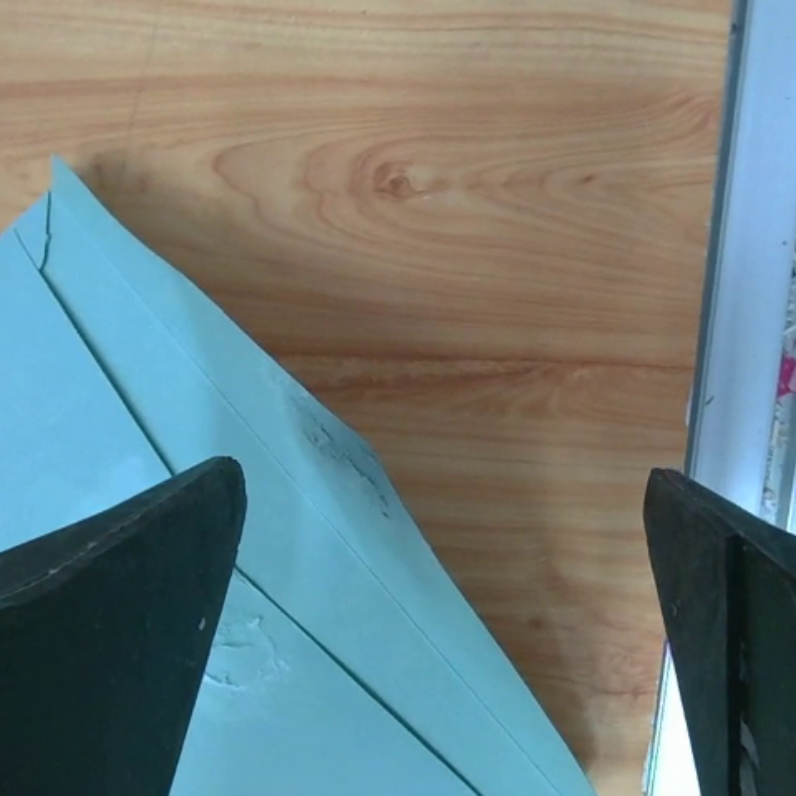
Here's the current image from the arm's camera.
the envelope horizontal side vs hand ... Left
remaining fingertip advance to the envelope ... 4.5 cm
